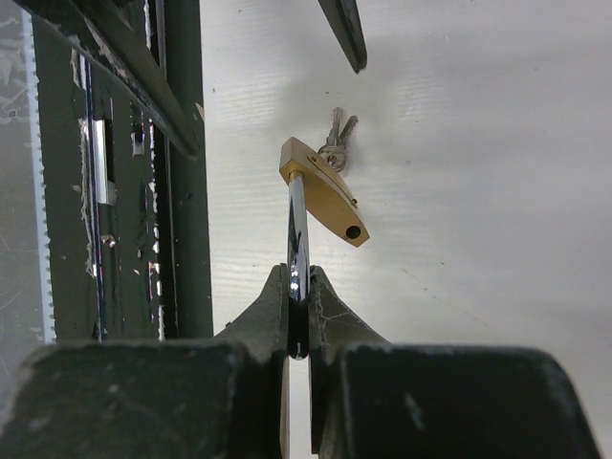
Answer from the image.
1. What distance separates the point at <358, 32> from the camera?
The camera depth at the point at <358, 32> is 14.7 centimeters.
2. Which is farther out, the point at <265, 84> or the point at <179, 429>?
Of the point at <265, 84> and the point at <179, 429>, the more remote from the camera is the point at <265, 84>.
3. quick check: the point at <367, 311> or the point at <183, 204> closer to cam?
Between the point at <367, 311> and the point at <183, 204>, the one more in the foreground is the point at <367, 311>.
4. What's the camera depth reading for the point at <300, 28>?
The estimated depth of the point at <300, 28> from the camera is 26.2 centimeters.
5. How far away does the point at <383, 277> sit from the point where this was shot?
The depth of the point at <383, 277> is 25.8 centimeters.
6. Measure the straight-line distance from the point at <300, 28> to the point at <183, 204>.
Between the point at <300, 28> and the point at <183, 204>, the distance is 16.5 centimeters.
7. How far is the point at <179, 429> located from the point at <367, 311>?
distance from the point at <179, 429> to the point at <367, 311> is roughly 24.2 centimeters
